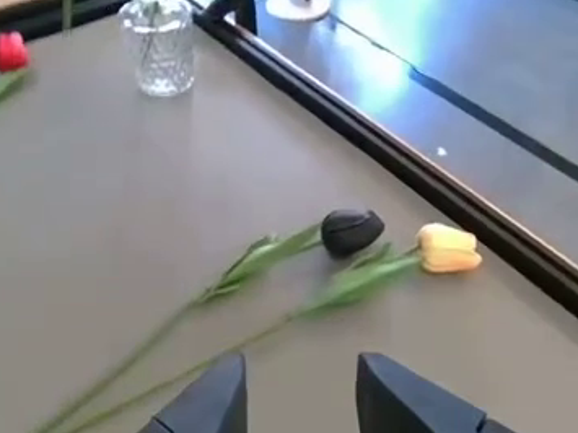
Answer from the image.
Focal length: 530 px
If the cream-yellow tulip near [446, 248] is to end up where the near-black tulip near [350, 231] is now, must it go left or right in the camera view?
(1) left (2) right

(1)

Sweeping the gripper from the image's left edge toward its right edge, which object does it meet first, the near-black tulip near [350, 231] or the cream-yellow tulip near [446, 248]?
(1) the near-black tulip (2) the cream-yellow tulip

(1)

